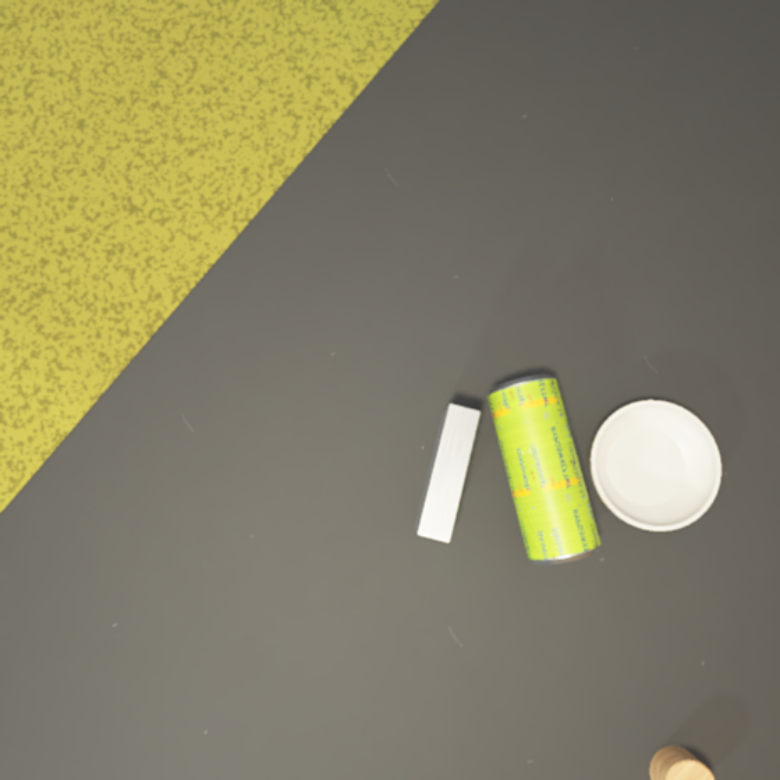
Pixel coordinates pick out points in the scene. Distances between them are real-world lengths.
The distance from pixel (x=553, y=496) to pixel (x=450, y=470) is 3 in.
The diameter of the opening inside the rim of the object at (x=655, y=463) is 4 in.
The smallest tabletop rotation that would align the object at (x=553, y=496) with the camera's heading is 15 deg.
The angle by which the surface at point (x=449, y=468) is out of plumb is 90 deg.
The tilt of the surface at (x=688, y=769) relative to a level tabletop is 2 deg.
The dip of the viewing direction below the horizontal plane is 81 deg.
